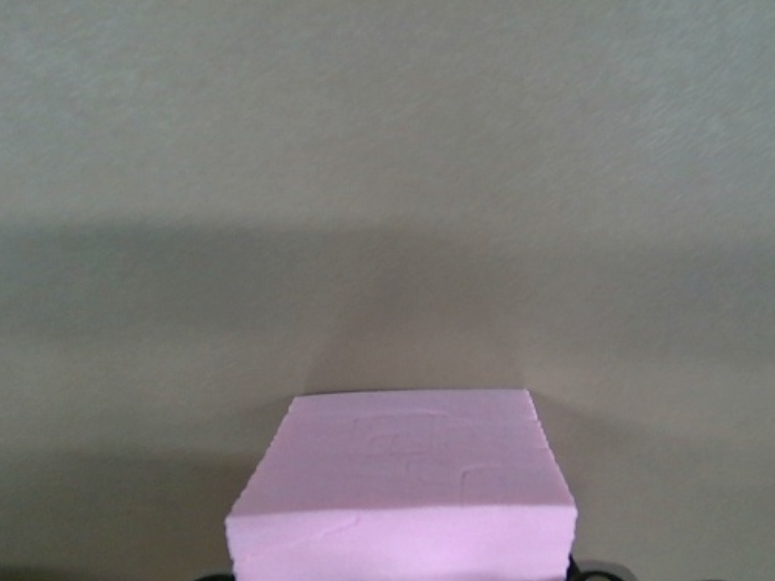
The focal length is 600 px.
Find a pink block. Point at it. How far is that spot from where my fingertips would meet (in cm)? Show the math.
Where the fingertips would meet: at (413, 526), depth ≈ 16.4 cm
Pink block: at (403, 521), depth ≈ 10.2 cm
Forward = object depth − fingertip depth = 10.2 − 16.4 = -6.2 cm
Right of the fingertips ≈ 0.2 cm
Down from the fingertips ≈ -2.3 cm
Distance = √(forward² + right² + down²) = √((-6.2)² + 0.2² + (-2.3)²) = 6.6 cm
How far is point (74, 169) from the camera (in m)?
0.15
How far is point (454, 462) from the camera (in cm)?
11.9
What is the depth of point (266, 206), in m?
0.15
